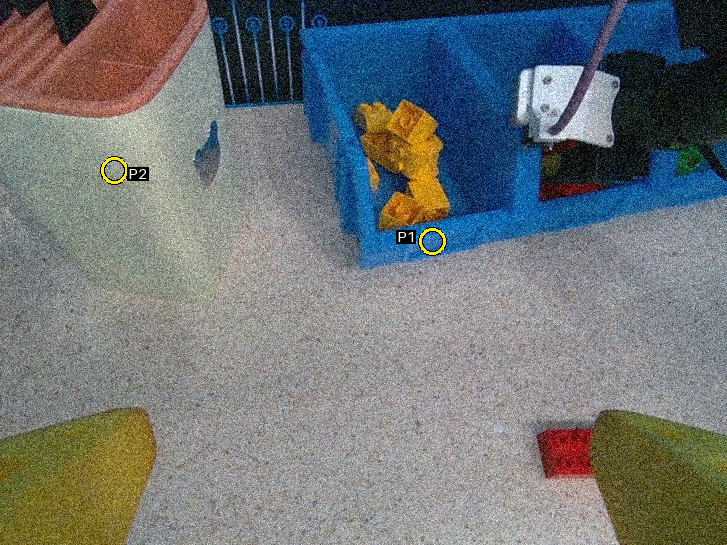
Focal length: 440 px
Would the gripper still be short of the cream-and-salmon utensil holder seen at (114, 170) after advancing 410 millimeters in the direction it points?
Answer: no
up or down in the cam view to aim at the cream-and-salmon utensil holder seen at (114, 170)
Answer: up
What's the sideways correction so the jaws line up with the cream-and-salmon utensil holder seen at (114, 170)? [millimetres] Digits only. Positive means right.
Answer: -146
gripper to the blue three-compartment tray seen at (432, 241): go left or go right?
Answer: right
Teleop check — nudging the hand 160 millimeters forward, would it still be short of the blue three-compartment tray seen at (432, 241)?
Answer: yes
